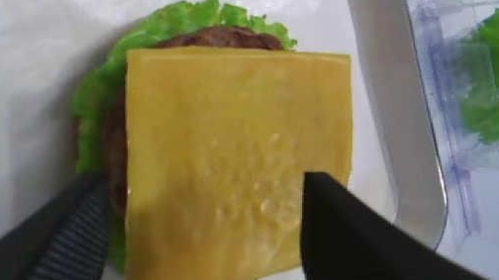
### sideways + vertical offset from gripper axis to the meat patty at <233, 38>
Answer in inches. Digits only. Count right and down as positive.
[0.4, -1.1]

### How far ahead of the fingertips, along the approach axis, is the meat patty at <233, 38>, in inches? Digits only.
2.3

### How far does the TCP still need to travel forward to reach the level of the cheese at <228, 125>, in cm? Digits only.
4.2

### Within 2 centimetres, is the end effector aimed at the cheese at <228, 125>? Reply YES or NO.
YES

